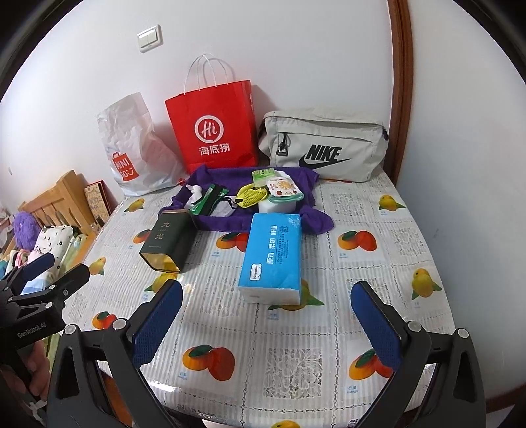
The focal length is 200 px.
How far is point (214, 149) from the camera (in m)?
0.55
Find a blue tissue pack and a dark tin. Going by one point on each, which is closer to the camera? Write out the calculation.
Blue tissue pack: pixel (273, 254), depth ~ 30.5 cm
Dark tin: pixel (168, 242), depth ~ 33.9 cm
Comparison: 30.5 < 33.9
Answer: blue tissue pack
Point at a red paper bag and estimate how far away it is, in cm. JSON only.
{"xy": [214, 128], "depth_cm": 50.5}
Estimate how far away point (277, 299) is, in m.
0.29
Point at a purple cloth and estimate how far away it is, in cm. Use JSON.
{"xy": [309, 216], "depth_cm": 39.4}
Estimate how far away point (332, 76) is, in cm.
48.5
